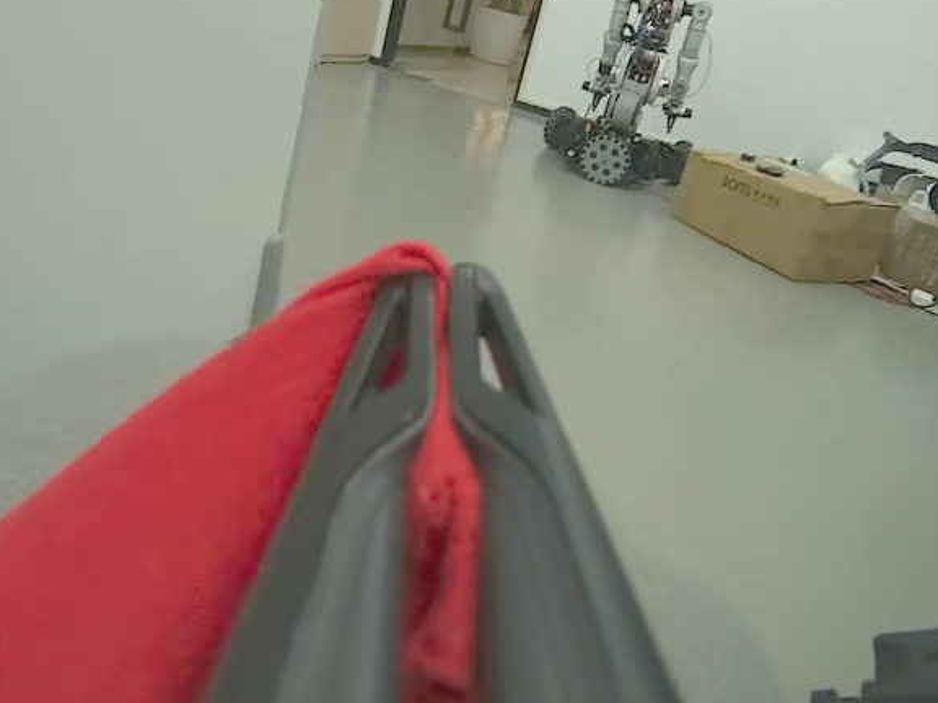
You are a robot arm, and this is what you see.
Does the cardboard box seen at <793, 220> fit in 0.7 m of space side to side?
Yes
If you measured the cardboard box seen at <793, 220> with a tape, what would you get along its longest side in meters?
0.65 m
